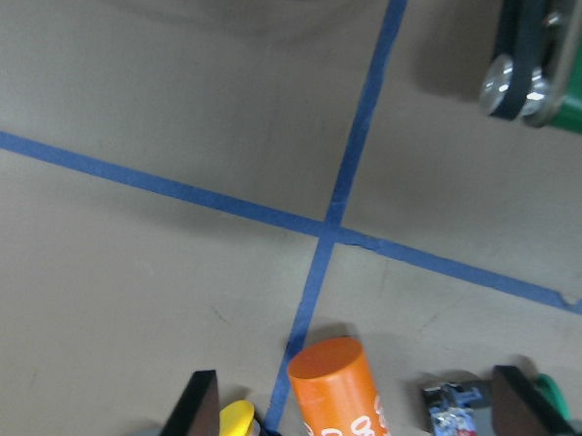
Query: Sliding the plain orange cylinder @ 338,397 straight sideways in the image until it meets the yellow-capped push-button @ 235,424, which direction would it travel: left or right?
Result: Left
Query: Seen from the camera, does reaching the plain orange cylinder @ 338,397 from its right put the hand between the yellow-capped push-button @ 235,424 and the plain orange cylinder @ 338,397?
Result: No
